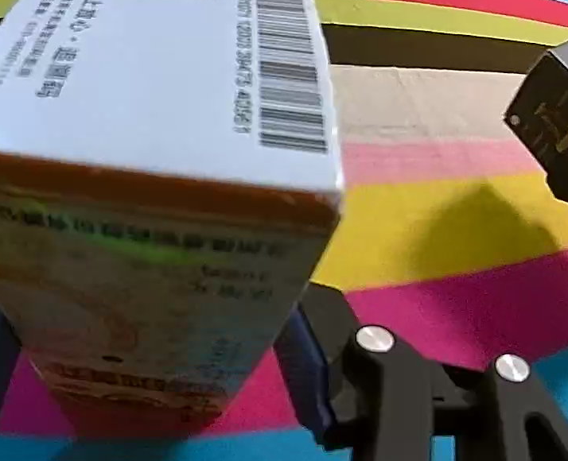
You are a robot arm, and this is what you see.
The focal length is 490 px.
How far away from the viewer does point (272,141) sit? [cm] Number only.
6.2
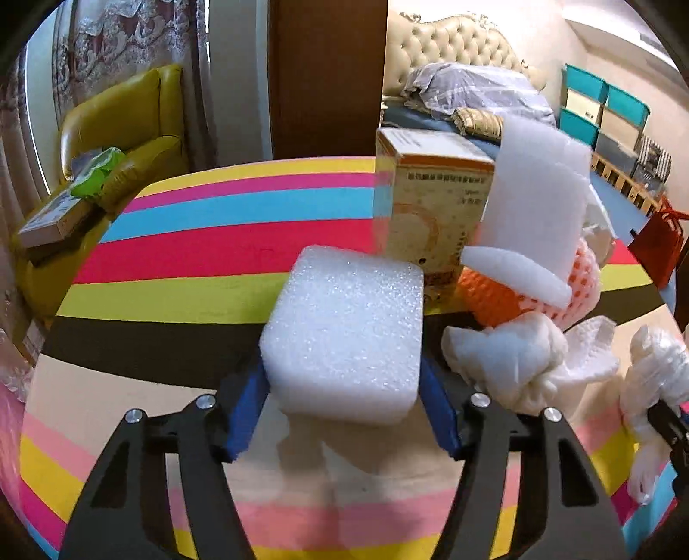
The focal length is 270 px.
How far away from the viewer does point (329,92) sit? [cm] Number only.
49.8
